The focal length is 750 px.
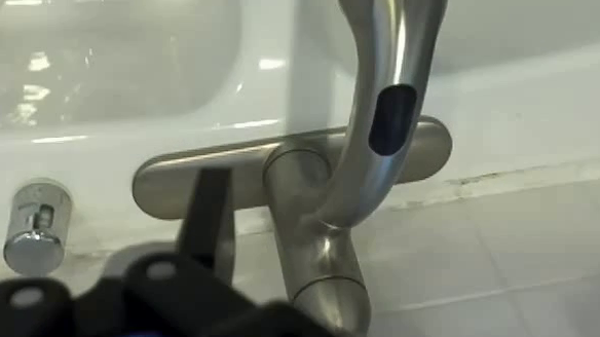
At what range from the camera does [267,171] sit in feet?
1.94

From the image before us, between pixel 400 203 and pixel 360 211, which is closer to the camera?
pixel 360 211

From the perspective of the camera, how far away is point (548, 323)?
0.54m

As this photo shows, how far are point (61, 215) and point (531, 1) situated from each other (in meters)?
0.43

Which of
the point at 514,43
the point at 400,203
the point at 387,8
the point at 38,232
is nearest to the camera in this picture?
the point at 387,8

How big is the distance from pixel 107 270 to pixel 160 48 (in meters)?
0.19

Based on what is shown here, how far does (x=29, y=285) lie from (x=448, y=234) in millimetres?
536

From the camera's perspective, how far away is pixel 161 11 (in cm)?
69.4

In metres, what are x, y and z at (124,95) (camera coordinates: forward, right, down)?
(0.595, -0.139, -0.059)

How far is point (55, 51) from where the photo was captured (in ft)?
2.15

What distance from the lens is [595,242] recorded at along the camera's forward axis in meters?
0.60

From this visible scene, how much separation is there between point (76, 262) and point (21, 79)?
159 millimetres

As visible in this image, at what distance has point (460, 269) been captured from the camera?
588mm

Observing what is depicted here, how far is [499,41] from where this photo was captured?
2.014 ft

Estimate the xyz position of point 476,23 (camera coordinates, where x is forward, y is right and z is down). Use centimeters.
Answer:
(64.0, 15.1, -12.5)

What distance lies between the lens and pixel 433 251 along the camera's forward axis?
60.7 centimetres

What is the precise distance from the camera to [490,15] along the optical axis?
64.7 centimetres

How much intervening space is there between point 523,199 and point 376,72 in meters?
0.34

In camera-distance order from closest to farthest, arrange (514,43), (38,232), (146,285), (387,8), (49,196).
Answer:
(146,285) < (387,8) < (38,232) < (49,196) < (514,43)

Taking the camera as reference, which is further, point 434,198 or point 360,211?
point 434,198

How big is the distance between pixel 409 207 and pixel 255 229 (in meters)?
0.13

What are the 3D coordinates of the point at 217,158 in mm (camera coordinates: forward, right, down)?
(591, -65, -8)

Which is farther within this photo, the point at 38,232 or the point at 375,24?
the point at 38,232
